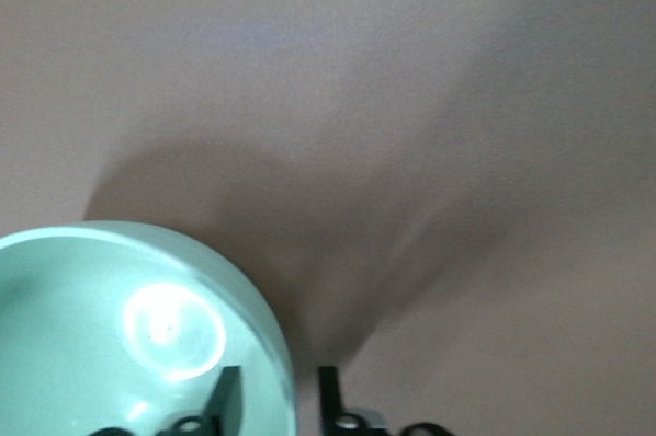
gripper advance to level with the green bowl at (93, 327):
1.5 centimeters
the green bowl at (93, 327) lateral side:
left
